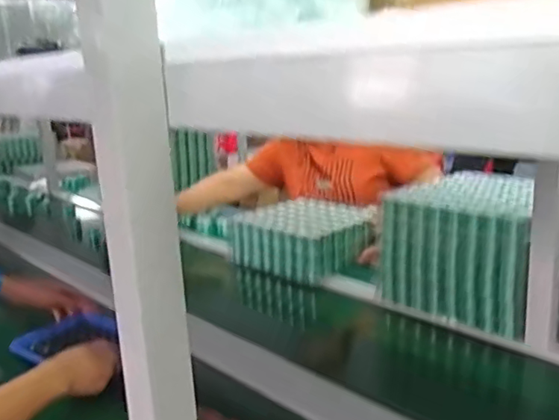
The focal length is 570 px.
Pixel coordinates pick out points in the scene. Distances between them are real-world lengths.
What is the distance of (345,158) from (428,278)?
0.602 m

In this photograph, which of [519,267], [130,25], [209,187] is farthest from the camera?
[209,187]

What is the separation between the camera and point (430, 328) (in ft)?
3.701

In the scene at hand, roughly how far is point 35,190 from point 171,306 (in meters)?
2.446

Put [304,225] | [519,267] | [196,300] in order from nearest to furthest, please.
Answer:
1. [519,267]
2. [304,225]
3. [196,300]

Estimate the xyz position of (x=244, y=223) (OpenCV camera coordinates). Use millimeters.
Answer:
(-88, 35, 1425)

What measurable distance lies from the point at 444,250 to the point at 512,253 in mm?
128

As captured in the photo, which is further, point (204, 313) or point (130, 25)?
point (204, 313)

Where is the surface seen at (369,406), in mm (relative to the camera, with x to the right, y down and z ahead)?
(115, 253, 734)

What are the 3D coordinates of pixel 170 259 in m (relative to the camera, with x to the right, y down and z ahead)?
(-0.076, 0.035, 0.395)

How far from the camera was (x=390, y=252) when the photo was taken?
116.2 cm

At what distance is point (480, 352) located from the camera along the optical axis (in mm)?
1061

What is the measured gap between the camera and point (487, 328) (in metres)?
1.027

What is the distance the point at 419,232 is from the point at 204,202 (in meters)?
0.905

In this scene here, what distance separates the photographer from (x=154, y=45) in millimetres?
364

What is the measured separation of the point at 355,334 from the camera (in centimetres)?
180.6

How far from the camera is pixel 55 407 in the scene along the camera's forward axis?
0.803 m

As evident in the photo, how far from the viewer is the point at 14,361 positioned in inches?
41.79

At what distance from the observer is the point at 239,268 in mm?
1452

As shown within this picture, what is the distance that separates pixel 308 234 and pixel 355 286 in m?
0.169

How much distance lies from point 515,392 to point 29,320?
99.7 cm

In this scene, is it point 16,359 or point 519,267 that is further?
point 16,359

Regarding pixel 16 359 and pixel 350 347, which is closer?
pixel 16 359
